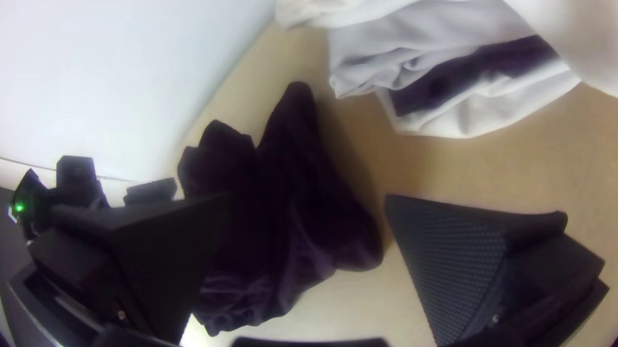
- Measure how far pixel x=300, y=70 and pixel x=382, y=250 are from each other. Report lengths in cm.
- About 21.2cm.
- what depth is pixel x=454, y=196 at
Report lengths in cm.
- About 15.4cm.
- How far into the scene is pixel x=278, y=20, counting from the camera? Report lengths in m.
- About 0.171m.
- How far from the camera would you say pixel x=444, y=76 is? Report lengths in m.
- About 0.127m.
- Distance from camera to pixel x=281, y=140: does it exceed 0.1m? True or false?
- True.
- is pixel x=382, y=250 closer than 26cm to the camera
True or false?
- True.
